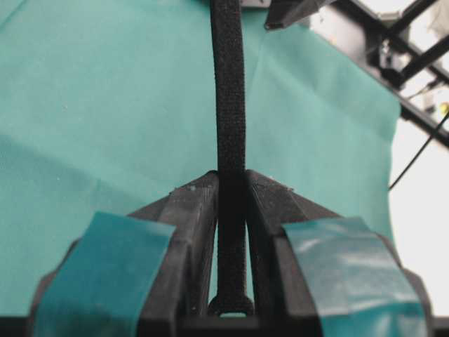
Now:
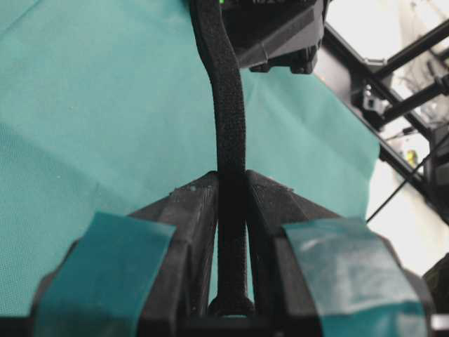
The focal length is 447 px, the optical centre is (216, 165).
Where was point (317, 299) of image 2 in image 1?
on the gripper
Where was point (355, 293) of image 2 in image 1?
on the gripper
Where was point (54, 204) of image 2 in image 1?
[55, 206]
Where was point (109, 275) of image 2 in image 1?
on the gripper
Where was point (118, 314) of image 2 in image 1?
on the gripper
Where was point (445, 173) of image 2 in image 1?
out of view
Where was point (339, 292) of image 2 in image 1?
on the gripper
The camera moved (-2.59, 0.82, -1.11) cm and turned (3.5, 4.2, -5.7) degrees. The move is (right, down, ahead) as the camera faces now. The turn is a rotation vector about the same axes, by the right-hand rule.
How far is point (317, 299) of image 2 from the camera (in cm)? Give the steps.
Same point in image 1: it moves with the camera, so can't triangulate
Estimated depth ~ 6.7 cm
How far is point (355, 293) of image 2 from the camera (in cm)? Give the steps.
Same point in image 1: it moves with the camera, so can't triangulate
Estimated depth ~ 6.7 cm
